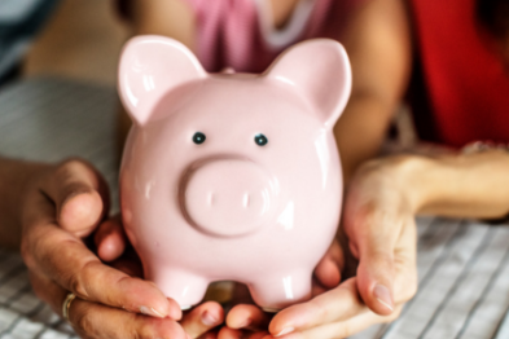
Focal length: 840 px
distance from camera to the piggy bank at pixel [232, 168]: 38.1 cm
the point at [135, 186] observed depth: 40.4 cm
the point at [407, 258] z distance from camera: 42.8 cm
